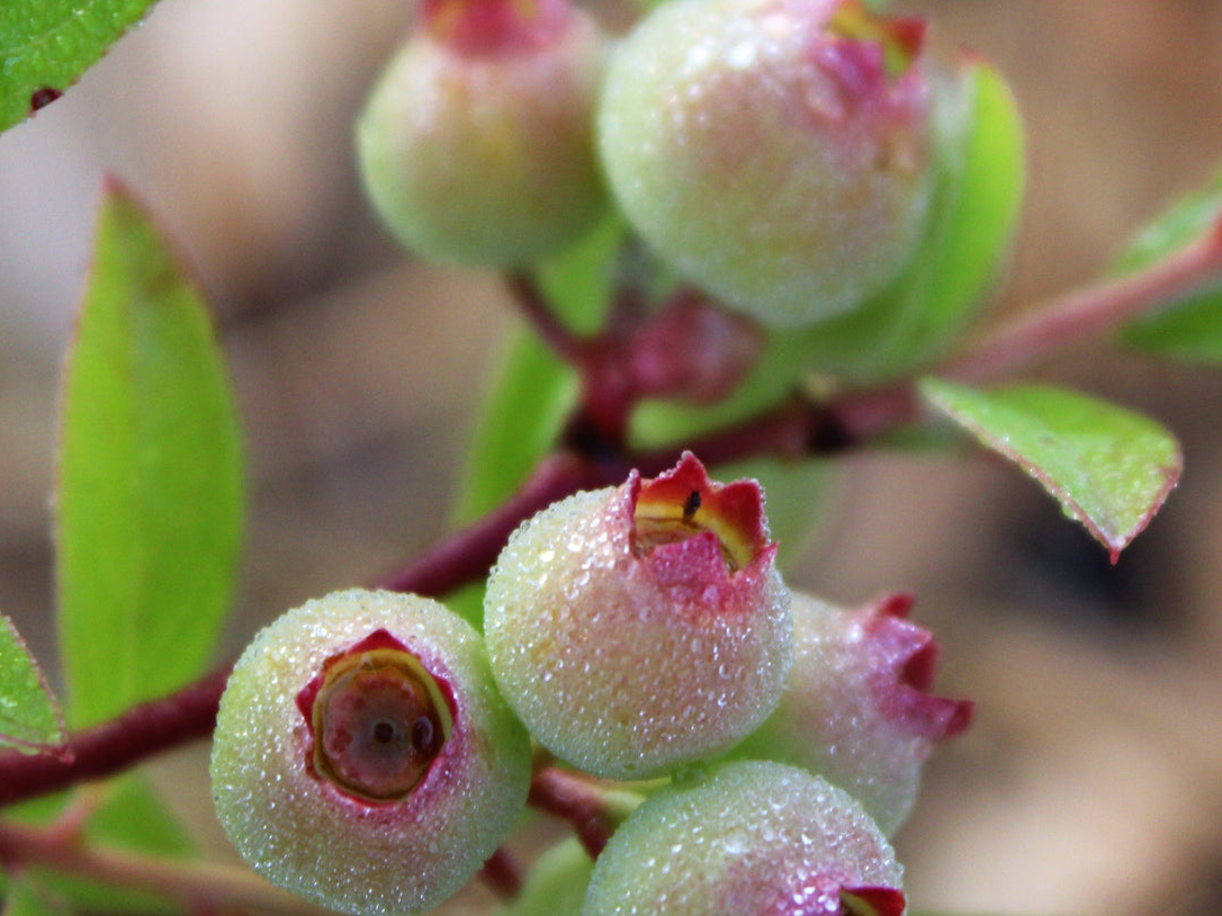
[request] The berry cluster seen at (656, 761) is how far from the camera? Answer in centimetres.
[reply] 7.2cm.
[request] The pink calyx crown seen at (375, 720) is how far from the camera? Answer in centimetres.
[reply] 7.1cm.
[request] The green leaf seen at (142, 477) is how far from the camera? Answer in centimetres.
[reply] 9.9cm.
[request] The point at (555, 648) is how far from the camera? Answer in centimetres.
[reply] 7.0cm.
[request] The unripe blueberry seen at (771, 144) is how far from the camera? Answer in centimetres.
[reply] 8.3cm.
[request] The point at (167, 661) is how far from the camera? Answer in centimetres.
[reply] 10.4cm.
